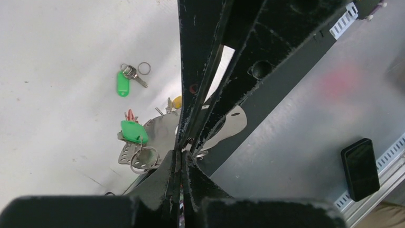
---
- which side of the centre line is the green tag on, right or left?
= left
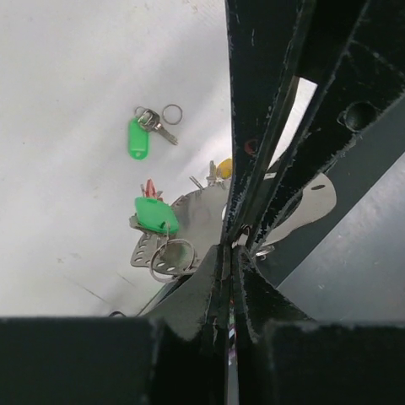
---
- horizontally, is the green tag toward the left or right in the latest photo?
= left
